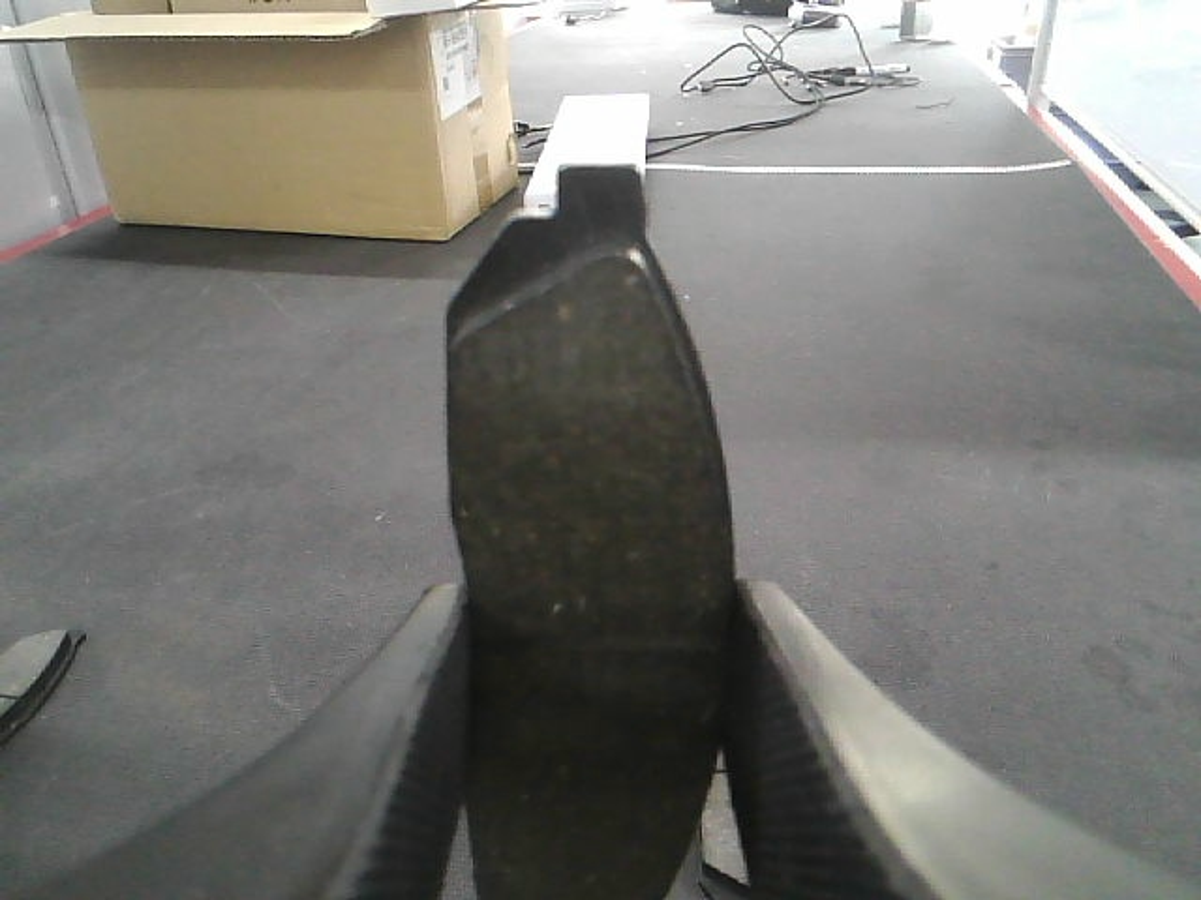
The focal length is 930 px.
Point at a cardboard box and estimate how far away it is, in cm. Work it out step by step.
Position in the image: (323, 122)
Edges: (91, 127), (511, 125)
Span in pixels = √((511 − 91)² + (127 − 125)²) = 420 px
Real span ≈ 51.1 cm
Distance = focal length × real span ÷ span in pixels = 930 × 51.1 ÷ 420 = 113.2 cm
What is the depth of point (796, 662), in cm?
10.0
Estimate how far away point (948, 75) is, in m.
1.864
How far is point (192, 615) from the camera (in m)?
0.535
